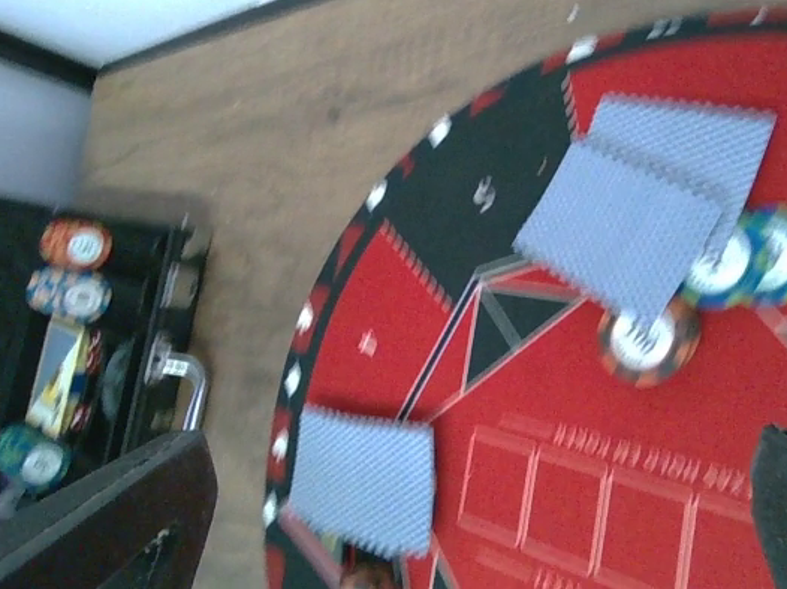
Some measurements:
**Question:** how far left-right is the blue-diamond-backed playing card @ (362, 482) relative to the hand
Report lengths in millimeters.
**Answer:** Approximately 64 millimeters to the left.

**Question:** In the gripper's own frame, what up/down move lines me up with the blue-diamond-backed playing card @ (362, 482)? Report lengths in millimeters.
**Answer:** Move the gripper 179 millimeters down.

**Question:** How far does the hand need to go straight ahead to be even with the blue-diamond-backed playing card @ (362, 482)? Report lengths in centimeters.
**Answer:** It's 16.6 centimeters.

